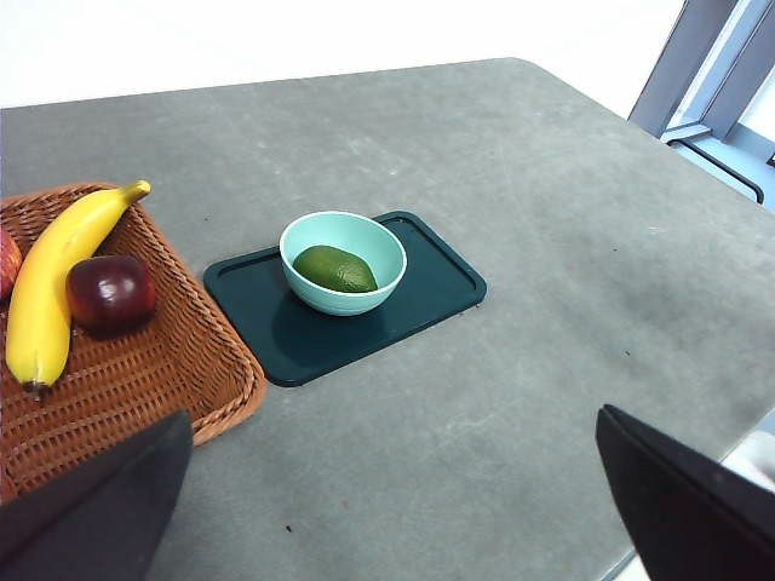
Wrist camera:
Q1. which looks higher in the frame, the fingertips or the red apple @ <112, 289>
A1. The red apple @ <112, 289> is higher in the frame.

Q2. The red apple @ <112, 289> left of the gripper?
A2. yep

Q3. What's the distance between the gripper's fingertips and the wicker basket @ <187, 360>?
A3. 0.361 metres away.

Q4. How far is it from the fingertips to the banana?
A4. It's 0.393 metres.

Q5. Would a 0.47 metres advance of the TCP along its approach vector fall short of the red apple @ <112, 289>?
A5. nope

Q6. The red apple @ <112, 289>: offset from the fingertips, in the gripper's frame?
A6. It's 0.218 metres to the left, 0.076 metres down and 0.290 metres forward in the gripper's frame.

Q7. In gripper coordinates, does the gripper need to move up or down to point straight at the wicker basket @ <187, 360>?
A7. The gripper should go down.

